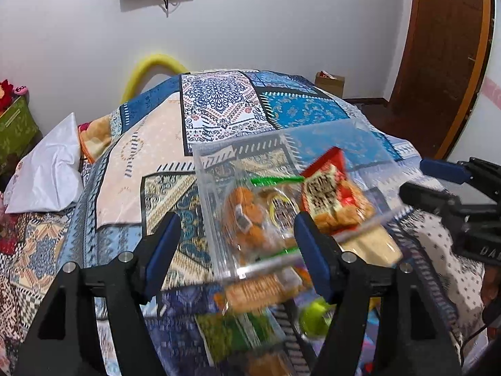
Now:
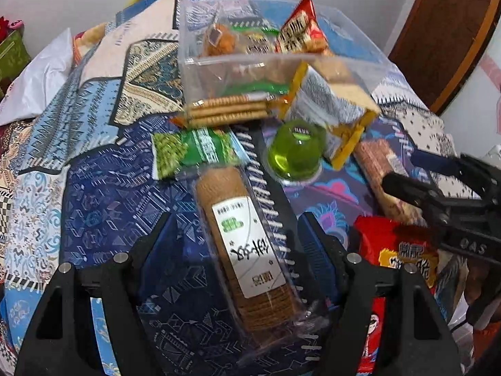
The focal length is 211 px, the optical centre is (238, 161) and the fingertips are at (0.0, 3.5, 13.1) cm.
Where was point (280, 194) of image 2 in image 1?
[312, 355]
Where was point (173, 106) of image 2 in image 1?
[205, 276]
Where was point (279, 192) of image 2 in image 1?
[311, 354]
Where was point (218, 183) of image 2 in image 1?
[263, 370]
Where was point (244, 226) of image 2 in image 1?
out of view
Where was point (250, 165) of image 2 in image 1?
[287, 341]
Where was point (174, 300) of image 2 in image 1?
out of view
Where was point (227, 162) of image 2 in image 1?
[268, 344]
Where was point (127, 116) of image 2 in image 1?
[162, 283]
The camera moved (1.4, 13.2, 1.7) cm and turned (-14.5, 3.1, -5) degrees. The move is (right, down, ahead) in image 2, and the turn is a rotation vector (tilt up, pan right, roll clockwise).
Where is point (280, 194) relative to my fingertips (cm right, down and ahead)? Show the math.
In image 1: (312, 355)
Lens distortion: too large to triangulate
Estimated depth: about 16.6 cm
Right of the camera = (x - centre x) * depth / focal length = (280 - 238) * 16.6 / 211 = 3.3 cm
Down from the camera = (y - centre y) * depth / focal length = (194 - 161) * 16.6 / 211 = 2.6 cm
Offset = (right, down, depth) - fingertips = (3.3, 2.6, 16.6) - (0.0, 3.5, 13.1) = (3.3, -0.9, 3.5) cm
Between the fingers? no
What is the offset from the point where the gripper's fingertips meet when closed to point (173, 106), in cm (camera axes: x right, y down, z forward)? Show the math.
In image 1: (205, 276)
Lens distortion: too large to triangulate
Estimated depth: about 22.3 cm
Right of the camera: about -7.4 cm
Down from the camera: about -6.1 cm
Offset = (right, down, depth) - fingertips = (-7.4, -6.1, 22.3) - (0.0, 3.5, 13.1) = (-7.4, -9.6, 9.2) cm
Between the fingers? no
